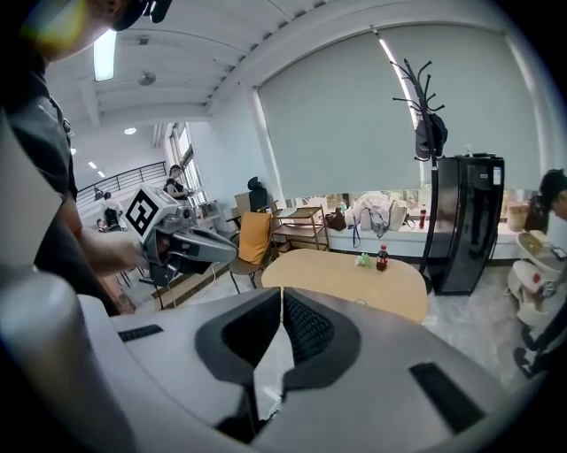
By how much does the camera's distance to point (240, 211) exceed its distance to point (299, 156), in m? It's 0.82 meters deeper.
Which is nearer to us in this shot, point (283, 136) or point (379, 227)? The nearer one is point (379, 227).
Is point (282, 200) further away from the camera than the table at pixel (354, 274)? yep
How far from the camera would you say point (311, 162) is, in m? Approximately 1.60 meters.
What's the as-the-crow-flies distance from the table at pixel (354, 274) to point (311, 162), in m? roughly 1.40 meters
